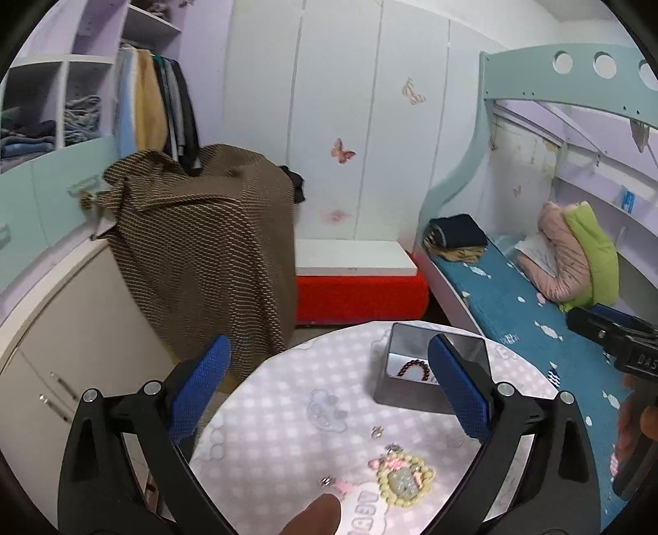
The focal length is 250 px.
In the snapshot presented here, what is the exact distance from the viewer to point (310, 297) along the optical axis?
1192mm

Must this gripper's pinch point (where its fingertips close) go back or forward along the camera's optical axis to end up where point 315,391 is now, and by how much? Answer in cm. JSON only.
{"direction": "forward", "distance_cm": 17.7}

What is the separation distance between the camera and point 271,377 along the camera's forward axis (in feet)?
1.05

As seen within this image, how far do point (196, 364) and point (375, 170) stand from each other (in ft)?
4.37

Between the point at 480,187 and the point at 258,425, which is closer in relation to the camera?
the point at 258,425

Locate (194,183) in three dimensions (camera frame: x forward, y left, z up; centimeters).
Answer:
(66.9, 41.7, 25.1)

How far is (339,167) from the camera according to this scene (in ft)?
4.08

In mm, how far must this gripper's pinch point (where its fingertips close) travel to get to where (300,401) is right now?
218

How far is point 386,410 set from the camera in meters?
0.28

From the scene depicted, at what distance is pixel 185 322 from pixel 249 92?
42.13 inches

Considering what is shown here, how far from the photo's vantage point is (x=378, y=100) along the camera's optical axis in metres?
1.06

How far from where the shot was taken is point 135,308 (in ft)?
2.15

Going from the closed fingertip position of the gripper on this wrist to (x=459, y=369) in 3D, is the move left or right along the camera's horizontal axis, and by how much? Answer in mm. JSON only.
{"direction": "right", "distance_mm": 49}

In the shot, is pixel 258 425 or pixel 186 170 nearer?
pixel 258 425

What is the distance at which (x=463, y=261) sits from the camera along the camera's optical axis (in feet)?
4.00

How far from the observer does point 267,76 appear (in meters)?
0.95

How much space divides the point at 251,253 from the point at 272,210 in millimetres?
186

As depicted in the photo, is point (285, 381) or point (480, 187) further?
point (480, 187)

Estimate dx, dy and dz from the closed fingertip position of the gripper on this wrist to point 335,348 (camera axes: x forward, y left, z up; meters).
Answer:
(0.244, -0.009, -0.093)

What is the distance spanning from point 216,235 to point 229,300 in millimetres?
174

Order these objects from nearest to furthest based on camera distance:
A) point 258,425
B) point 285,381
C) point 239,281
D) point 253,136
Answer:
point 258,425, point 285,381, point 239,281, point 253,136

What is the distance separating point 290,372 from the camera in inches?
12.99

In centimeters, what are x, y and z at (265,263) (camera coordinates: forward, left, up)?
(63.8, 16.5, 0.4)

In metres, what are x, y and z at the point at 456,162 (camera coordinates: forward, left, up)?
(1.244, -0.734, 0.590)

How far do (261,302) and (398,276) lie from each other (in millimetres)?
770

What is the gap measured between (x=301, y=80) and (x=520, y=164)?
57.22 inches

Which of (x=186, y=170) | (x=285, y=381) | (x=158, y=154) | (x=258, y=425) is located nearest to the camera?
(x=258, y=425)
